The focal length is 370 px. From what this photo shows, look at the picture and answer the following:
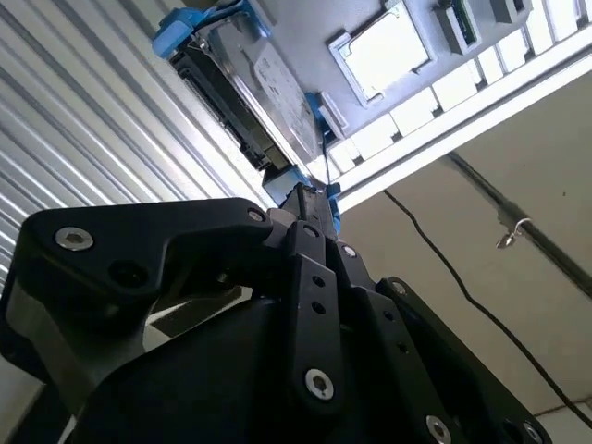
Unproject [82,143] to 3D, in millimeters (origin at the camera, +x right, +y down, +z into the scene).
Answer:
(-190, -68, 326)

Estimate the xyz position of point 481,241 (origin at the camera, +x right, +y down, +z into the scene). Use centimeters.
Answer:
(72.0, 8.5, 140.3)

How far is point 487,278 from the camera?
4.905ft

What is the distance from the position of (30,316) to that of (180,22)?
0.108 metres

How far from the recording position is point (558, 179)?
1.264 meters

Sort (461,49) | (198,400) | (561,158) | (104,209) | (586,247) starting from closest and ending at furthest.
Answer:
1. (198,400)
2. (104,209)
3. (461,49)
4. (561,158)
5. (586,247)

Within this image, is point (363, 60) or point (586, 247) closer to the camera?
point (363, 60)

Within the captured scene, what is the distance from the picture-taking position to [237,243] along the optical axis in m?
0.106

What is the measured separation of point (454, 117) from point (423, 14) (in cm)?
9.2

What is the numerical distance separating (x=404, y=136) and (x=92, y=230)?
0.297m

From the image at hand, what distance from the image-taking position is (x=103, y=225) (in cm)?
7.9

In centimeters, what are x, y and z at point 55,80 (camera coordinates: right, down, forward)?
(-19.5, -11.4, 29.6)

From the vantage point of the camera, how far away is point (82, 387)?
6.3cm

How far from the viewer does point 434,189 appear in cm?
128.3

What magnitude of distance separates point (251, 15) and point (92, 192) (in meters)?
0.229

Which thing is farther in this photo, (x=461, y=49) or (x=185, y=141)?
(x=185, y=141)

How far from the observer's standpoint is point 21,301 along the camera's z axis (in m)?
0.070

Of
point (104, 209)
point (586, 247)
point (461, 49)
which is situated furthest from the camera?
point (586, 247)

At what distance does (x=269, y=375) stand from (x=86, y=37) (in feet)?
1.017

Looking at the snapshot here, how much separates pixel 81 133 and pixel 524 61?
37.8 cm

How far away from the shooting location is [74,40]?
28.0 centimetres

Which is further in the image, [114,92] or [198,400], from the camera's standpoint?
[114,92]

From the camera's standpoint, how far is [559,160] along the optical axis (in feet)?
4.001
